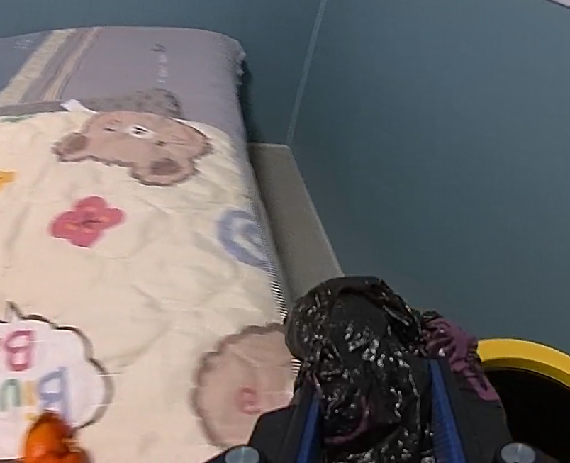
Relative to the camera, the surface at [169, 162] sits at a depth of 22.0 in.
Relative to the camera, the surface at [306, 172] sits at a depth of 62.6 in.
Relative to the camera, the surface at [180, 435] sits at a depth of 11.2 in.
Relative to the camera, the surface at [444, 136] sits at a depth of 29.8 in.
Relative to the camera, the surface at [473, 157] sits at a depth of 26.6 in.
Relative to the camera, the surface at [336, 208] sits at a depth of 50.8 in.
